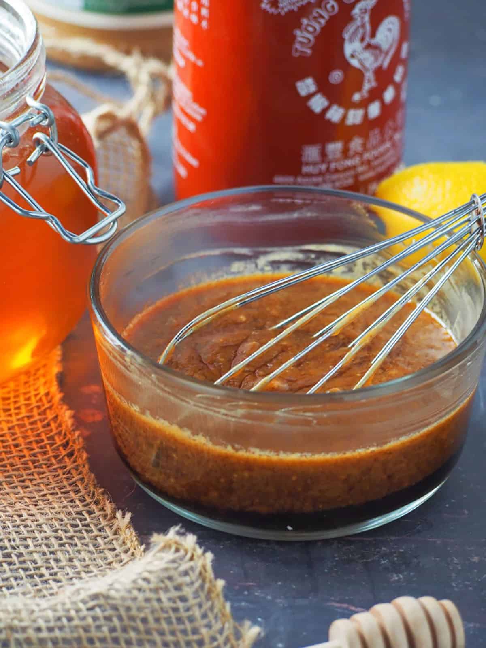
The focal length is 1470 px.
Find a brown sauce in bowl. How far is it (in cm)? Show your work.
Position in the image: (278, 467)
Edges: (107, 392), (465, 426)
Size in pixels = √((465 - 107)² + (426 - 392)²) = 360 px
Physical size ≈ 10.5 cm
Distance from the camera = focal length × physical size / size in pixels = 1470 × 10.5 / 360 = 42.9 cm
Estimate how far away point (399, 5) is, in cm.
52.3
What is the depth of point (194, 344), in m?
0.46
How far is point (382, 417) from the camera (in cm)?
40.9
